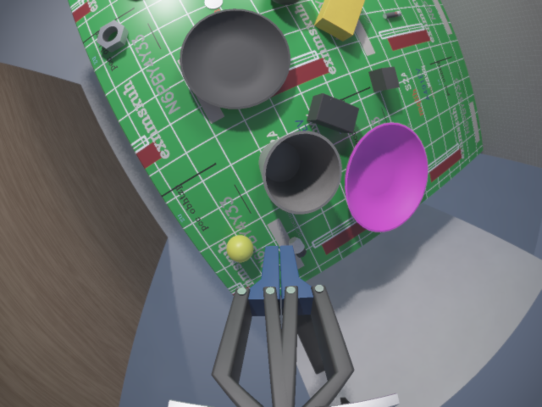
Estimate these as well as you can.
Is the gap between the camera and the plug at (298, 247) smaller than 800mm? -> Yes.
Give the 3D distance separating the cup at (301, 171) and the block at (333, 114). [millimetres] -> Around 94mm.
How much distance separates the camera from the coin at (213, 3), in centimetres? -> Around 25.1cm.
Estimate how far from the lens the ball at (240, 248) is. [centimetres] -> Around 32.8cm.
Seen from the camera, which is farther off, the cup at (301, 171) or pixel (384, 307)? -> Pixel (384, 307).
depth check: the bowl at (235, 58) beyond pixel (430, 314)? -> No.
